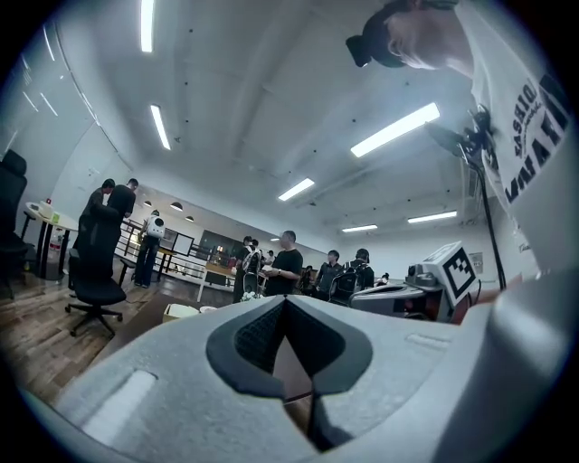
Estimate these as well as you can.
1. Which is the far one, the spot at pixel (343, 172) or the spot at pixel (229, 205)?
The spot at pixel (229, 205)
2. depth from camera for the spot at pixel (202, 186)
3.57 m
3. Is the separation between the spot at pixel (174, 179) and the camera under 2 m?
No
